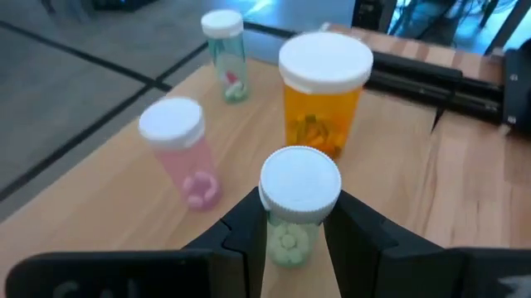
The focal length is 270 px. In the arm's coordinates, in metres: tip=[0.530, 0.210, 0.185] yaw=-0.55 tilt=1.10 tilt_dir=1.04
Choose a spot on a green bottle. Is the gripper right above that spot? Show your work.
Green bottle: pixel (295, 206)
Going straight down, the gripper lands at: (293, 198)
Gap right in the picture ≈ -0.001 m
Gap up in the picture ≈ -0.017 m
Picture right, in the arm's axes = (cos(yaw), sin(yaw)) = (cos(-0.55), sin(-0.55)) = (0.853, -0.523)
Picture up, in the arm's axes = (-sin(yaw), cos(yaw)) = (0.523, 0.853)
Move = gap right × picture right + gap up × picture up = -0.001 × (0.853, -0.523) + (-0.017) × (0.523, 0.853) = (-0.010, -0.014) m
Goal = tip + move = (0.530, 0.210) + (-0.010, -0.014) = (0.520, 0.196) m
Length of the move = √((-0.010)² + (-0.014)²) = 0.017 m
Lined up (within 0.02 m)? 0.017 < 0.02, so yes
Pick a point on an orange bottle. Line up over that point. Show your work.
Orange bottle: pixel (323, 91)
Going straight down, the gripper lands at: (293, 198)
Gap right in the picture ≈ 0.016 m
Gap up in the picture ≈ 0.044 m
Picture right, in the arm's axes = (cos(yaw), sin(yaw)) = (cos(-0.55), sin(-0.55)) = (0.853, -0.523)
Picture up, in the arm's axes = (-sin(yaw), cos(yaw)) = (0.523, 0.853)
Move = gap right × picture right + gap up × picture up = 0.016 × (0.853, -0.523) + 0.044 × (0.523, 0.853) = (0.037, 0.029) m
Goal = tip + move = (0.530, 0.210) + (0.037, 0.029) = (0.567, 0.239) m
Length of the move = √(0.037² + 0.029²) = 0.047 m
Lined up before moving (within 0.02 m)? 0.047 ≥ 0.02, so no
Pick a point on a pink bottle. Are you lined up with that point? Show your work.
Pink bottle: pixel (183, 153)
Going straight down, the gripper lands at: (293, 198)
Gap right in the picture ≈ -0.046 m
Gap up in the picture ≈ 0.016 m
Picture right, in the arm's axes = (cos(yaw), sin(yaw)) = (cos(-0.55), sin(-0.55)) = (0.853, -0.523)
Picture up, in the arm's axes = (-sin(yaw), cos(yaw)) = (0.523, 0.853)
Move = gap right × picture right + gap up × picture up = -0.046 × (0.853, -0.523) + 0.016 × (0.523, 0.853) = (-0.031, 0.038) m
Goal = tip + move = (0.530, 0.210) + (-0.031, 0.038) = (0.499, 0.248) m
Length of the move = √((-0.031)² + 0.038²) = 0.049 m
Lined up (within 0.02 m)? 0.049 ≥ 0.02, so no
